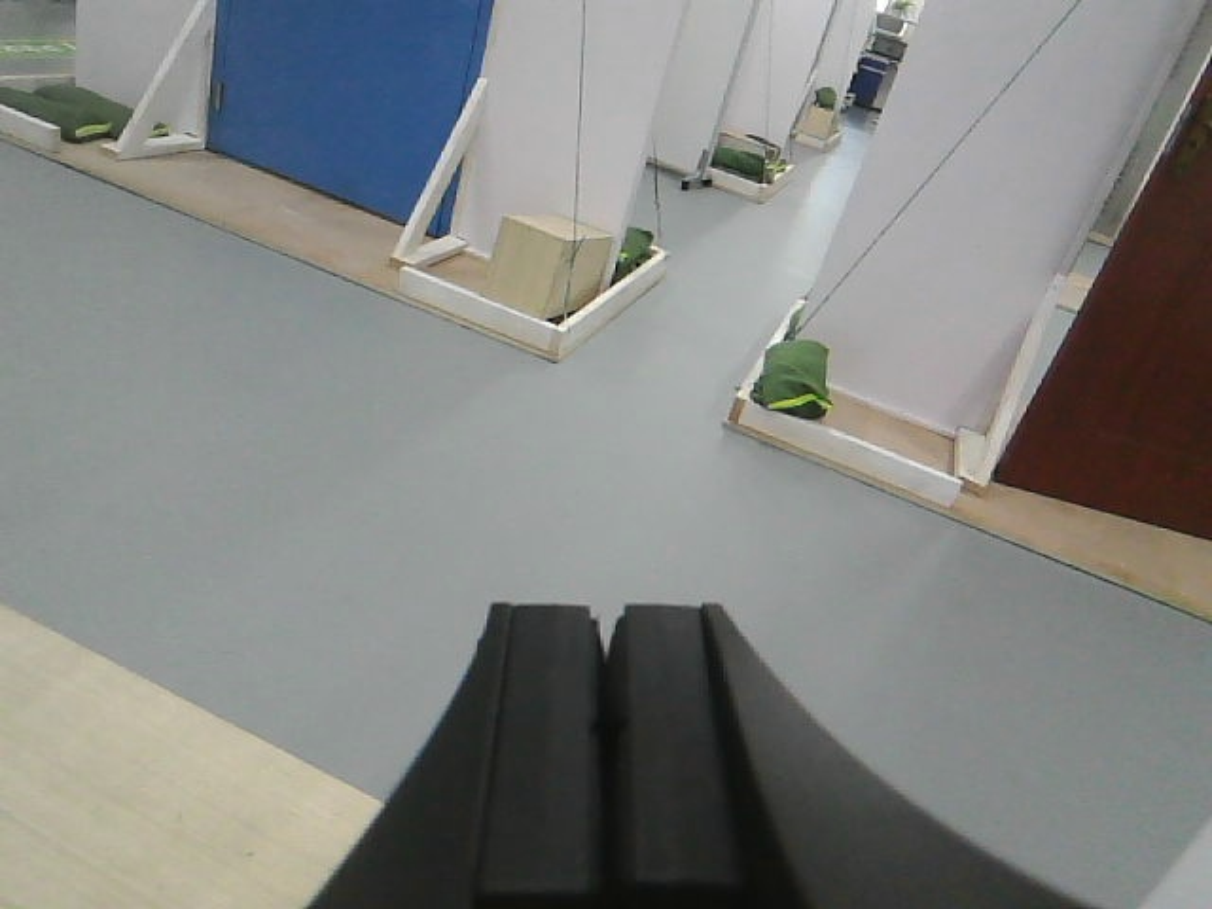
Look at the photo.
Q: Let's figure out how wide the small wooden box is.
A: Approximately 0.31 m
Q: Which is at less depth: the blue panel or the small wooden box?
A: The small wooden box
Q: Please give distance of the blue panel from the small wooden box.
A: Approximately 1.08 m
